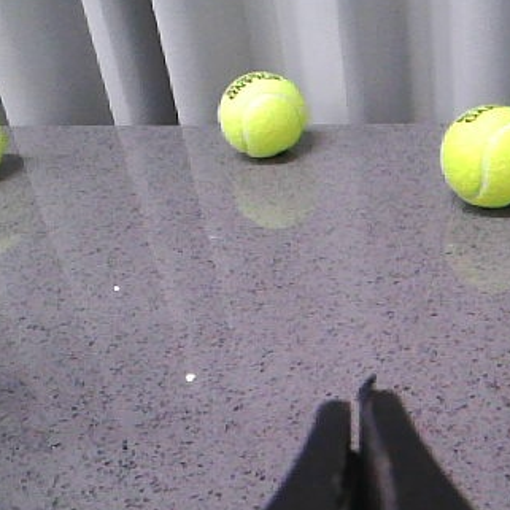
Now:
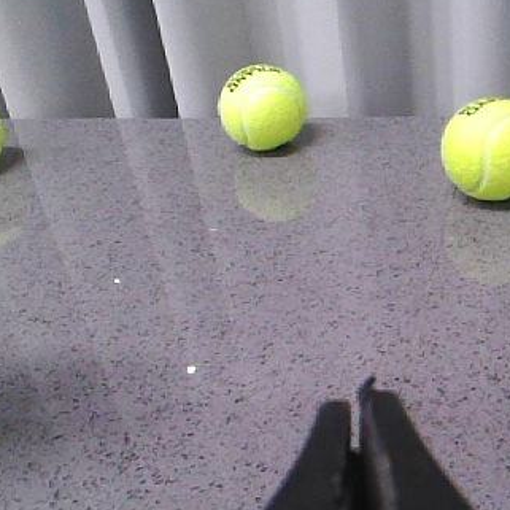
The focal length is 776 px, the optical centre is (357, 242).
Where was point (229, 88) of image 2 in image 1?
[229, 95]
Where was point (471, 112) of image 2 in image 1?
[470, 119]
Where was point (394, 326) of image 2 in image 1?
[393, 333]
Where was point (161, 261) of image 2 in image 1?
[160, 268]
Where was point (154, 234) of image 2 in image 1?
[154, 241]
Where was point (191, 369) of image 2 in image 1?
[190, 377]
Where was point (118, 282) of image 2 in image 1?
[117, 289]
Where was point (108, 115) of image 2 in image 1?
[108, 122]
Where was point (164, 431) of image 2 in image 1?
[163, 439]
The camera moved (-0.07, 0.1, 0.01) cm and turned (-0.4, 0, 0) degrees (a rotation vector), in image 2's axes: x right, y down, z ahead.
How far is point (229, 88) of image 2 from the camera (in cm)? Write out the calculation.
Same point in image 1: (229, 95)
Lens distortion: small
Without the rotation = (229, 95) rotated by (0.4, 0, 0) degrees = (229, 89)
Parallax in y = 89 - 88 = 1 px, too small to triangulate
Depth ≈ 58.9 cm
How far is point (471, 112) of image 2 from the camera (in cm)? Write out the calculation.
Same point in image 1: (470, 119)
Lens distortion: small
Without the rotation = (470, 119) rotated by (0.4, 0, 0) degrees = (470, 113)
Parallax in x = 470 - 471 = -1 px, too small to triangulate
Depth ≈ 48.1 cm
